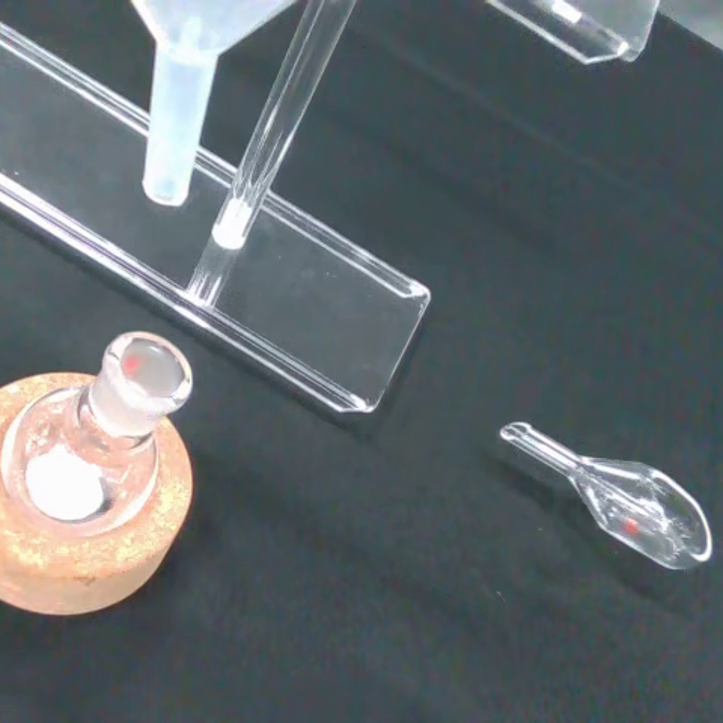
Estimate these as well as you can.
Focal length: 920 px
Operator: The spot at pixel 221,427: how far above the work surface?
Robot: approximately 0.0 centimetres
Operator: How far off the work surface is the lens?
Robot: approximately 29.7 centimetres
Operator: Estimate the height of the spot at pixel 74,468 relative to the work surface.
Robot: approximately 4.3 centimetres
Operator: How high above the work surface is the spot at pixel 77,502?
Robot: approximately 3.4 centimetres
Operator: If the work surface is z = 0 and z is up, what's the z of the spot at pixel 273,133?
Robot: approximately 7.0 centimetres
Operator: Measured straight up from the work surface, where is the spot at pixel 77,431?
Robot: approximately 6.1 centimetres
